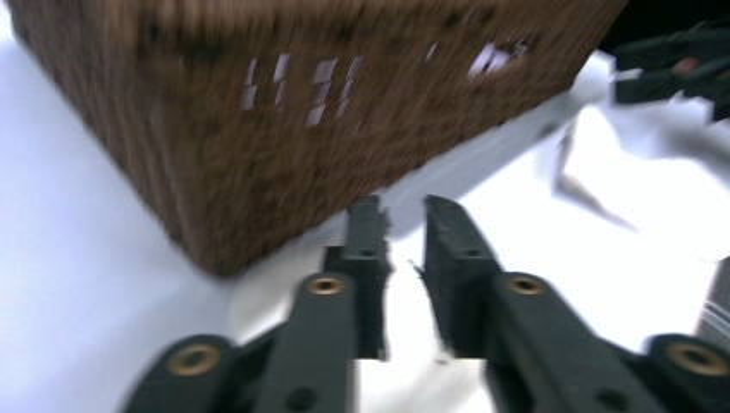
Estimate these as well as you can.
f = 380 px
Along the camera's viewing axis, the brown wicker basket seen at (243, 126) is 11.9 cm out.
